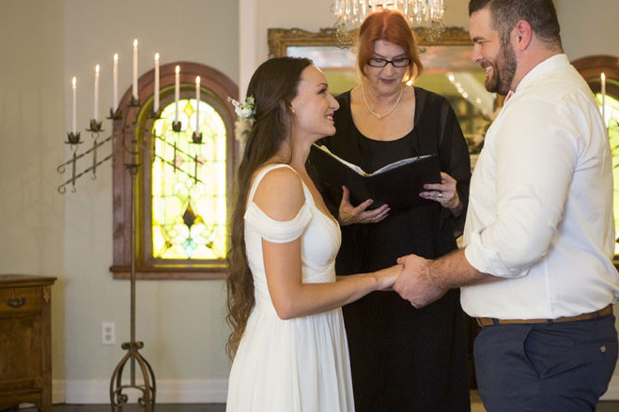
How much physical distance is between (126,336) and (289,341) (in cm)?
398

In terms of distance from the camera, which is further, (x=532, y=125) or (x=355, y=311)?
(x=355, y=311)

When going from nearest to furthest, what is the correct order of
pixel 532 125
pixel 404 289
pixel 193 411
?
pixel 532 125, pixel 404 289, pixel 193 411

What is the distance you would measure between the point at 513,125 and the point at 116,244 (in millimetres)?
4351

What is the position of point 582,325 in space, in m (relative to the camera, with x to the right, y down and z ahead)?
(0.59, 0.26, 2.15)

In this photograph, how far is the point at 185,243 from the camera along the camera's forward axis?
6231 millimetres

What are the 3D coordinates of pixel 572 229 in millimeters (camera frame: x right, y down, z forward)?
(566, 51, 2143)

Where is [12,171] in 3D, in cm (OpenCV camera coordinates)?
(-177, -21, 605)

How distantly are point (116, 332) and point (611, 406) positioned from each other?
297 centimetres

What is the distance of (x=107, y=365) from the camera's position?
6.14 meters

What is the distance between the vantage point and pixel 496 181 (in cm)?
215

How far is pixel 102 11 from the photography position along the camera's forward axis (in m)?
6.18

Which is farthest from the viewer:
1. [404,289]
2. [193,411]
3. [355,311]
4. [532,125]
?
[193,411]

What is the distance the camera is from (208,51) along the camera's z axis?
6.17 m

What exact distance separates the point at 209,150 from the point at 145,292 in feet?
3.13

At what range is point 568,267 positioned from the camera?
2151 millimetres

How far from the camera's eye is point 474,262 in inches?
84.1

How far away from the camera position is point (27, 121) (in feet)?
19.9

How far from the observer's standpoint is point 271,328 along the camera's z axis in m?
2.34

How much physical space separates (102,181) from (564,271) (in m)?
4.39

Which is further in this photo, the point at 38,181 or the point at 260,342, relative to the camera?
the point at 38,181

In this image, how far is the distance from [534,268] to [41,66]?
458cm

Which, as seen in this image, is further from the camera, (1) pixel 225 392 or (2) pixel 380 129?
(1) pixel 225 392
